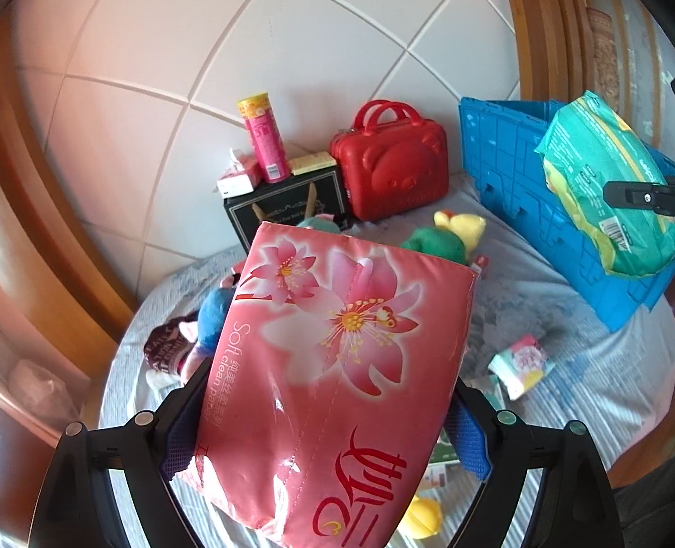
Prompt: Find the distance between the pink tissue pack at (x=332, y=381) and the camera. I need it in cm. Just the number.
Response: 7.9

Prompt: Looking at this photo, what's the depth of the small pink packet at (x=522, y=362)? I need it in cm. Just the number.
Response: 32.7

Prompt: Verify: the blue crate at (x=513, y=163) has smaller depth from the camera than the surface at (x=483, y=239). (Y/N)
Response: Y

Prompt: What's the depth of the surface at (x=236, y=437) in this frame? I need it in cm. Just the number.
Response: 7.3

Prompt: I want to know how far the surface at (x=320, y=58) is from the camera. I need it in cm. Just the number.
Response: 55.0

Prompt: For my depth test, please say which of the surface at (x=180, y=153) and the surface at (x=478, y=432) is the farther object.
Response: surface at (x=180, y=153)

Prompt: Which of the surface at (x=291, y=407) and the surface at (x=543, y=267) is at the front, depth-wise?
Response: surface at (x=291, y=407)

